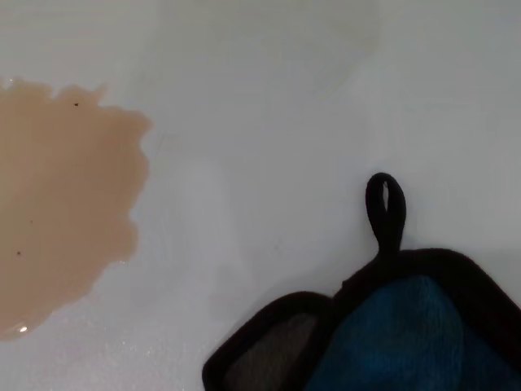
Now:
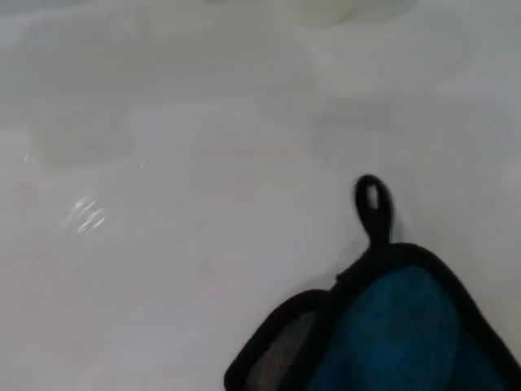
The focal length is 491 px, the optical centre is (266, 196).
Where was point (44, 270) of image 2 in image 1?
out of view
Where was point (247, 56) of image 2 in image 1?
out of view
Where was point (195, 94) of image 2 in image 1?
out of view
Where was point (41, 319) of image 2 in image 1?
out of view
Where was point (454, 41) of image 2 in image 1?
out of view
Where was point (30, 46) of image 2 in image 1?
out of view
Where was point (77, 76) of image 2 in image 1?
out of view
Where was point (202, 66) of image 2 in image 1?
out of view
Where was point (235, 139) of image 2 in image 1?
out of view
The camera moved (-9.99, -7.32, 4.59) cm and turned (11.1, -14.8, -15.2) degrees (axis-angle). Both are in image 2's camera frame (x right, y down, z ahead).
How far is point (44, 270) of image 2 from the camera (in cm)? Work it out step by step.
Match in image 1: out of view, so can't triangulate
Depth by eye: about 21.5 cm
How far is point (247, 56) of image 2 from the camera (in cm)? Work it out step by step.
Match in image 1: out of view, so can't triangulate
Depth by eye: about 26.0 cm
